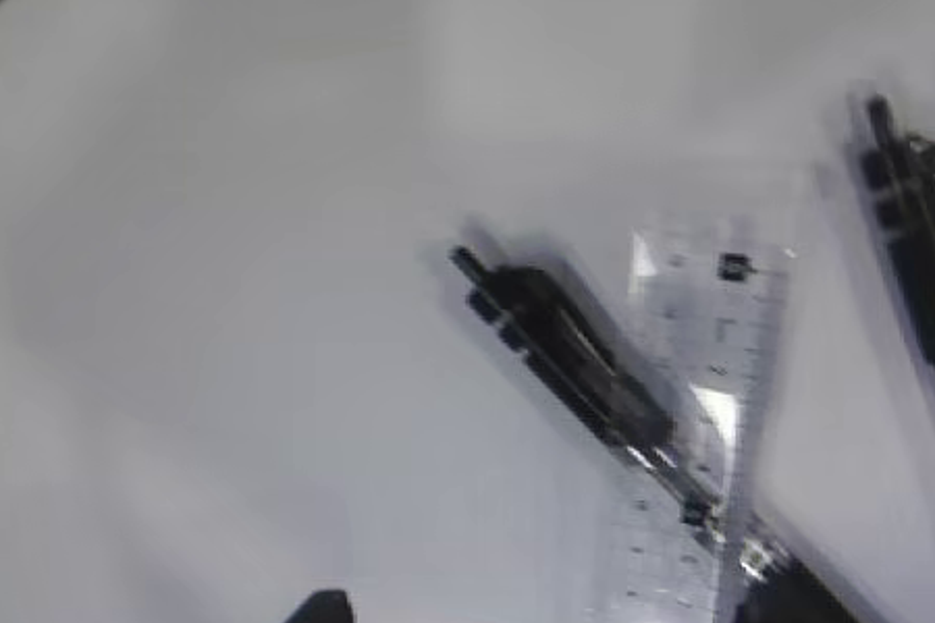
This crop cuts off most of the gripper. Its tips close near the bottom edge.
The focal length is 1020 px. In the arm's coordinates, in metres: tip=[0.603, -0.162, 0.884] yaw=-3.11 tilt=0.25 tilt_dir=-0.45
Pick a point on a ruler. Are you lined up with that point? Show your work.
Ruler: at (703, 316)
Spot straight below the gripper: (627, 400)
Gap right in the image ~ 0.014 m
Gap up in the image ~ 0.019 m
Image right, in the arm's axes = (cos(yaw), sin(yaw)) = (cos(-3.11), sin(-3.11)) = (-1.000, -0.032)
Image up, in the arm's axes = (-sin(yaw), cos(yaw)) = (0.032, -1.000)
Move = gap right * image right + gap up * image up = 0.014 * (-1.000, -0.032) + 0.019 * (0.032, -1.000) = (-0.013, -0.019) m
Goal = tip + move = (0.603, -0.162) + (-0.013, -0.019) = (0.590, -0.181) m
Length of the move = sqrt((-0.013)**2 + (-0.019)**2) = 0.023 m
Lined up (within 0.02 m)? 0.023 >= 0.02, so no
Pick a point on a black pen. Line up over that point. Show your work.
Black pen: at (911, 173)
Spot straight below the gripper: (627, 400)
Gap right in the image ~ 0.049 m
Gap up in the image ~ 0.044 m
Image right, in the arm's axes = (cos(yaw), sin(yaw)) = (cos(-3.11), sin(-3.11)) = (-1.000, -0.032)
Image up, in the arm's axes = (-sin(yaw), cos(yaw)) = (0.032, -1.000)
Move = gap right * image right + gap up * image up = 0.049 * (-1.000, -0.032) + 0.044 * (0.032, -1.000) = (-0.048, -0.046) m
Goal = tip + move = (0.603, -0.162) + (-0.048, -0.046) = (0.555, -0.208) m
Length of the move = sqrt((-0.048)**2 + (-0.046)**2) = 0.066 m
Already lined up (within 0.02 m)? 0.066 >= 0.02, so no
